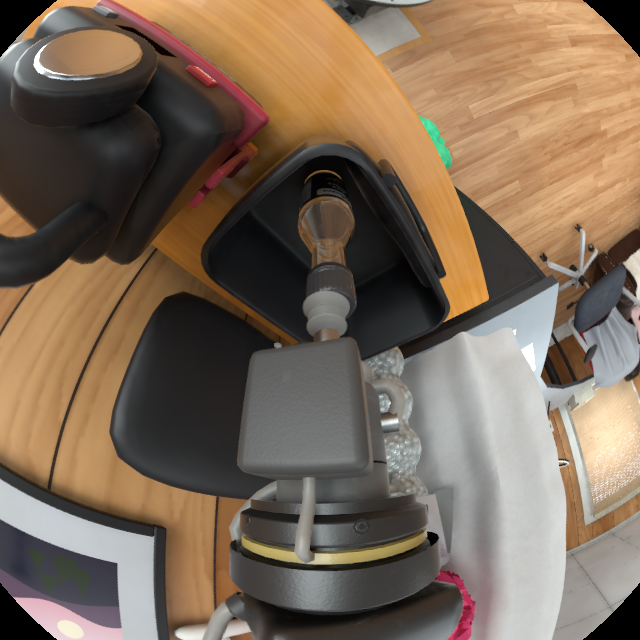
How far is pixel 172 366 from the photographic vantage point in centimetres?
16.9

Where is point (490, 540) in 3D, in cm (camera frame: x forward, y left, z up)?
(18.2, -22.8, -29.5)

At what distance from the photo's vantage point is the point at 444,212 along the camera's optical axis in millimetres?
302

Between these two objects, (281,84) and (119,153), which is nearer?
(119,153)

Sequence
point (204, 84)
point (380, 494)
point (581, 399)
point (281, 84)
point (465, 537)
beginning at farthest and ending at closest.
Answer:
1. point (581, 399)
2. point (465, 537)
3. point (281, 84)
4. point (204, 84)
5. point (380, 494)

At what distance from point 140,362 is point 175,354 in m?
0.030

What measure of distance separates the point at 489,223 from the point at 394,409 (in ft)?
2.557

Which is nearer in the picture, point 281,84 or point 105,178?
point 105,178

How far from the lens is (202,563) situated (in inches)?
7.60

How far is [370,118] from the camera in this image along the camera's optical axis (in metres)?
0.214

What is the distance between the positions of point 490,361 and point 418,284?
21.4 cm

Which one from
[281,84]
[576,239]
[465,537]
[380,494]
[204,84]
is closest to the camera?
[380,494]

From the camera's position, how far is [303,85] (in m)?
0.184

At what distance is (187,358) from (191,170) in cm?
14.0

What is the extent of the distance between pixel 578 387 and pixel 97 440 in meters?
2.401

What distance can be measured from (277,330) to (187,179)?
382mm

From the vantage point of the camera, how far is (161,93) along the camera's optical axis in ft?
0.246

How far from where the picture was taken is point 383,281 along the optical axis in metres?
0.362

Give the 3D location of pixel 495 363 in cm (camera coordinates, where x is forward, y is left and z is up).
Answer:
(35.9, -30.8, -7.6)

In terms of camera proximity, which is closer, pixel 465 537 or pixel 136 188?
pixel 136 188

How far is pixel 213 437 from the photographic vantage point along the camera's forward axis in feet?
0.566

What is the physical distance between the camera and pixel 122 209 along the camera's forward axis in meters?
0.105

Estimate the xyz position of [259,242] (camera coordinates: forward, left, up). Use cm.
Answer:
(29.2, 7.5, 9.6)
